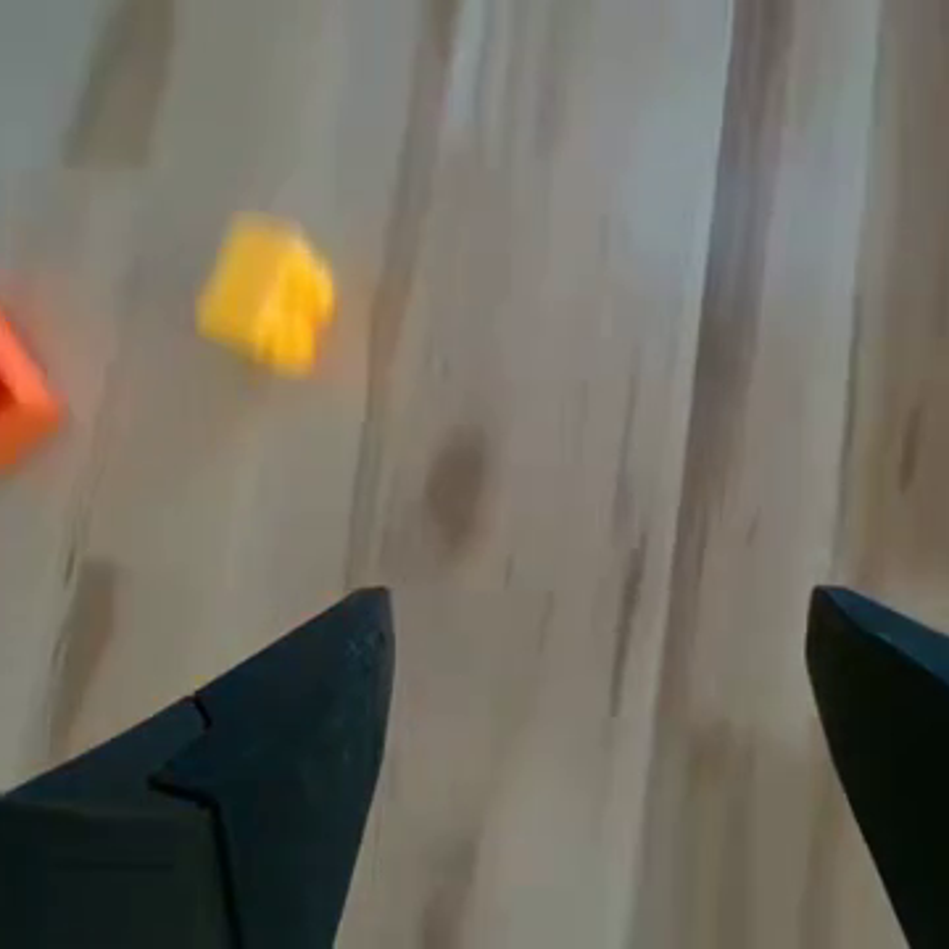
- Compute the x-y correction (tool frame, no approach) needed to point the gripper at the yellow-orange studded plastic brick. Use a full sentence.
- The end effector points straight at the yellow-orange studded plastic brick after shifting 82 mm to the left and 20 mm up.
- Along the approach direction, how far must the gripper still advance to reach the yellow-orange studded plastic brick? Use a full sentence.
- Only counting the approach direction, the yellow-orange studded plastic brick is forward of the fingertip plane by 139 mm.
